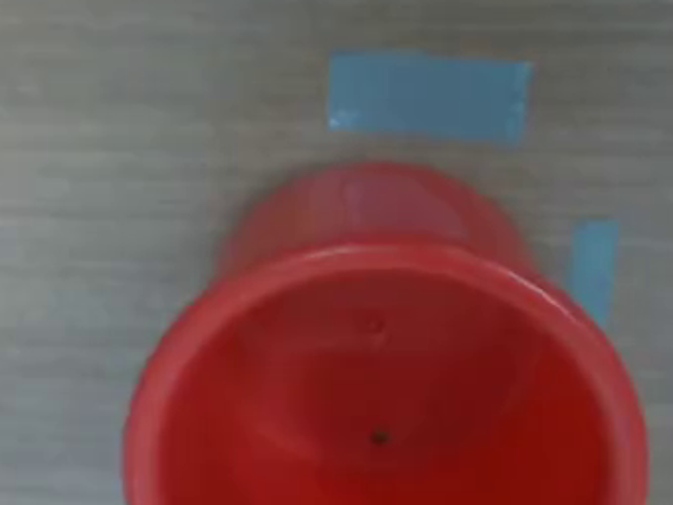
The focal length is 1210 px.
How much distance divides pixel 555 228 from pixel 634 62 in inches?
1.62

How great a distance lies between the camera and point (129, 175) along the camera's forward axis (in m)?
0.276

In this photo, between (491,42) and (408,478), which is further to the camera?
(408,478)

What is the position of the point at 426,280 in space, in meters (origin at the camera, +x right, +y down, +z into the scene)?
(0.021, 0.006, 0.279)

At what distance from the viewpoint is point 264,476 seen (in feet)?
0.918

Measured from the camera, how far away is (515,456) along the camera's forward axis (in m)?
0.272

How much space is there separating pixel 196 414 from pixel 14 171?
0.073 m

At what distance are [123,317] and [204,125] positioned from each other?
0.173 ft

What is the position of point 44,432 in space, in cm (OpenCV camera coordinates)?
(-7.3, 4.5, 30.2)

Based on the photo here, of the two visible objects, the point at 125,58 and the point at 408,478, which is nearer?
the point at 125,58

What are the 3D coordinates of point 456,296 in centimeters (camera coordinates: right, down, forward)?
(2.8, 1.0, 27.9)

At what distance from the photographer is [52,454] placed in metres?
0.305

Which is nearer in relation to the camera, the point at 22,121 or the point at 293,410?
the point at 22,121

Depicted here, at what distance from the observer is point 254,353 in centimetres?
28.7

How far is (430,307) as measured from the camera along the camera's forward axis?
0.281 metres

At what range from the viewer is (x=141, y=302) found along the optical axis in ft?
0.946

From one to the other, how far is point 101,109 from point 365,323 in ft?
0.257

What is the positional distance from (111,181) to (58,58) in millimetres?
30

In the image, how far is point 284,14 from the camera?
262mm

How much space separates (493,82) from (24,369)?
132 millimetres

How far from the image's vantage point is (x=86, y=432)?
30.2 cm
